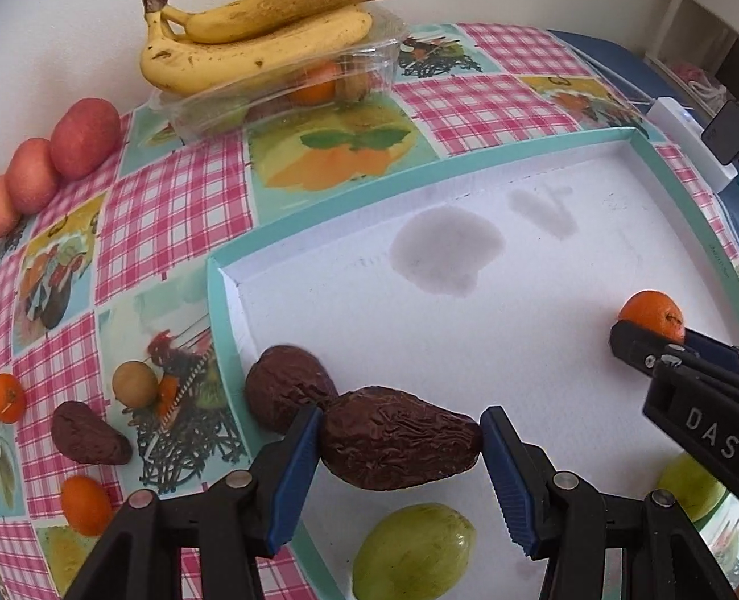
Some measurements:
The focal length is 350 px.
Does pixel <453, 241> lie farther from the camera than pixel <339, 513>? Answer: yes
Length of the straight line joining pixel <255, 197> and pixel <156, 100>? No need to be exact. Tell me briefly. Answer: Around 11 centimeters, point to point.
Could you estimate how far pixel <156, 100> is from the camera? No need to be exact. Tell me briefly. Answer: 18 centimeters, roughly.
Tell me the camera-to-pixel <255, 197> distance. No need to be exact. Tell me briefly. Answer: Its depth is about 19 centimeters.
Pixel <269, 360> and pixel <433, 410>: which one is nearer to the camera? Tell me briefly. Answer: Closer: pixel <433, 410>
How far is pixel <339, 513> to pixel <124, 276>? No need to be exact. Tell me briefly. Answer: Roughly 18 centimeters in a straight line.
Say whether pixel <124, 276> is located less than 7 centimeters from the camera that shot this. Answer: no
